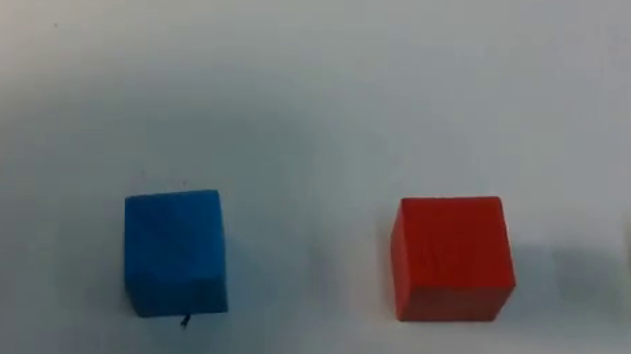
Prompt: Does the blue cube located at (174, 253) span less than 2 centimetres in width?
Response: Nope.

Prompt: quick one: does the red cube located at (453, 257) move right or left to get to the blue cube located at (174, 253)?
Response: Left.

